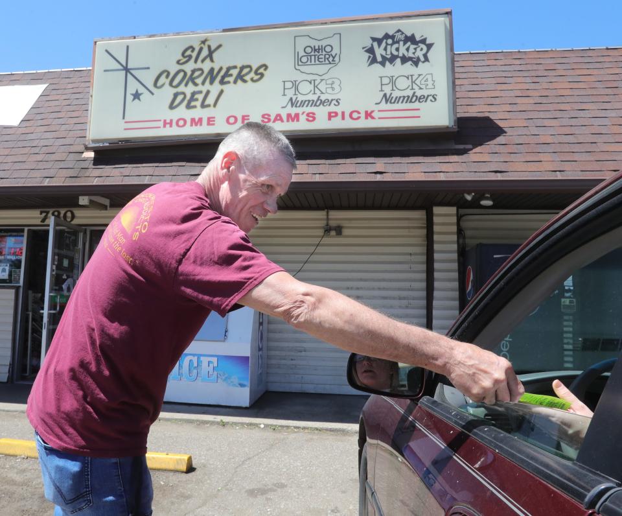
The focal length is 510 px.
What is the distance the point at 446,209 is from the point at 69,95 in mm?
6954

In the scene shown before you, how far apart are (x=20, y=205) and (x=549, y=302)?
8.29m

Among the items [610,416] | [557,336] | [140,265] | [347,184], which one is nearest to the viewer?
[610,416]

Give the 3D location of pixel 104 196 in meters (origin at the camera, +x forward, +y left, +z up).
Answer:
(7.05, 2.86, 0.86)

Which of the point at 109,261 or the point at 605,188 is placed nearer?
the point at 605,188

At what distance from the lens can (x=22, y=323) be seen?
327 inches

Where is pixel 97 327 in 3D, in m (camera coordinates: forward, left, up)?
(1.53, 0.64, -0.21)

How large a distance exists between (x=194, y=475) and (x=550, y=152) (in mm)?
5634

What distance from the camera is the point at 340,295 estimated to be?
135 cm

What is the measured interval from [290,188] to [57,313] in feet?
13.4

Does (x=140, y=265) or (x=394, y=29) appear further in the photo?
(x=394, y=29)

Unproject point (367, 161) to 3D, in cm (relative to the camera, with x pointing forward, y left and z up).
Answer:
(670, -74, 128)

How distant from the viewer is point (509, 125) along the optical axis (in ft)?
23.4

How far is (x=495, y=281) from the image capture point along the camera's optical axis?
157 cm

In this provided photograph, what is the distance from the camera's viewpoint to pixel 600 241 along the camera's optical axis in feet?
4.19

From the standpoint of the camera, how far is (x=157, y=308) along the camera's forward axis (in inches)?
60.4

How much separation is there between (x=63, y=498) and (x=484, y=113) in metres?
7.37

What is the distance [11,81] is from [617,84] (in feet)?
35.4

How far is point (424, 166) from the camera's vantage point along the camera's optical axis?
6504 millimetres

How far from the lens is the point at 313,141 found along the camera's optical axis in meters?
7.11

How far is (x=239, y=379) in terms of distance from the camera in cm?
677

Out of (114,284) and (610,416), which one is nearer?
(610,416)

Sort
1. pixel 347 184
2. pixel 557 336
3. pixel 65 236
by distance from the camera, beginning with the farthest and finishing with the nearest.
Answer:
pixel 65 236 → pixel 347 184 → pixel 557 336
